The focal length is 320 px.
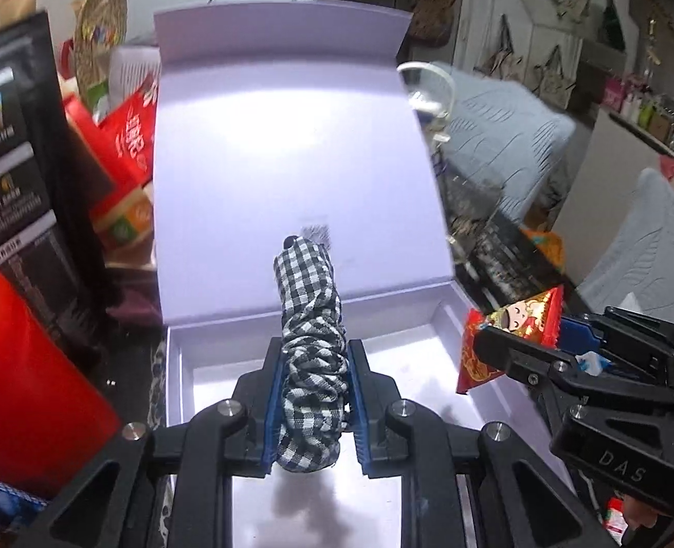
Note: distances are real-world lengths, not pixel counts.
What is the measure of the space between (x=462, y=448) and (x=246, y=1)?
0.970 feet

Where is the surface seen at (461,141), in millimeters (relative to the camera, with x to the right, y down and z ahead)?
(273, -283, 601)

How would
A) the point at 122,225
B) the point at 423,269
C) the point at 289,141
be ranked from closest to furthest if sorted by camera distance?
1. the point at 122,225
2. the point at 289,141
3. the point at 423,269

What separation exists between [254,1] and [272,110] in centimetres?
10.0

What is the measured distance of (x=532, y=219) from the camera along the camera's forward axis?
5.328 feet

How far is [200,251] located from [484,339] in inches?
6.98

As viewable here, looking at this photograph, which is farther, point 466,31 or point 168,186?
point 466,31

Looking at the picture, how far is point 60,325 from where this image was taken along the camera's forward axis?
0.159m

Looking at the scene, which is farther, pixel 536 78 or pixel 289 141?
pixel 536 78

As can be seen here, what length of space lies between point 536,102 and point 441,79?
25.4cm

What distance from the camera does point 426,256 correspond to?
0.242 metres

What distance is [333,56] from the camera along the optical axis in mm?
241

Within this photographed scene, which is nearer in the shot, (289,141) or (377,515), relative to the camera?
(377,515)

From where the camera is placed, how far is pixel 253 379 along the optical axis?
92 mm

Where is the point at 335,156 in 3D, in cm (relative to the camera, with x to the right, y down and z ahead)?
(0.0, -9.0, 22.9)

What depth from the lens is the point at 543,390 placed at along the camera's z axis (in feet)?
0.331

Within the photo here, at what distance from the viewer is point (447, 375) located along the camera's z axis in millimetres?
245

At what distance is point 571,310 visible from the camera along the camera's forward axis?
32.4cm

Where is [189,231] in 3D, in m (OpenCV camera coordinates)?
(-0.098, -0.029, 0.194)

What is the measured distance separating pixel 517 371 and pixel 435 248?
0.475 ft

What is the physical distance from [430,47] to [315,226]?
223.7 cm

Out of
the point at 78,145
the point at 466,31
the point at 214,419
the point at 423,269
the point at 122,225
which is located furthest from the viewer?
the point at 466,31

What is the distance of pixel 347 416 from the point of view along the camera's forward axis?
0.310ft
